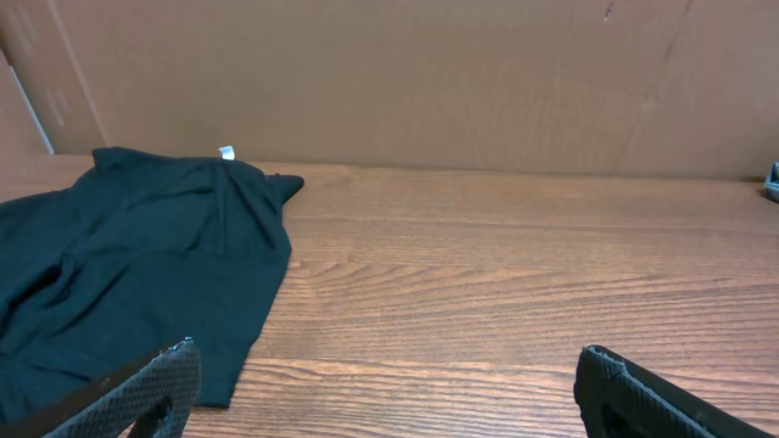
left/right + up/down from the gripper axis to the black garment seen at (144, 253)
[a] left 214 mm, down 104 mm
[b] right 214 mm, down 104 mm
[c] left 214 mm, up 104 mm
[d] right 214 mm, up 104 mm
[a] left 214 mm, down 104 mm
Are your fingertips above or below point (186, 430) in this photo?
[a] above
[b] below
[a] above
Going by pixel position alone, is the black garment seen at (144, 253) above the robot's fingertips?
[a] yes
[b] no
[a] yes
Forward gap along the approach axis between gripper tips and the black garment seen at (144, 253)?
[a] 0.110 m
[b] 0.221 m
[b] 0.221 m
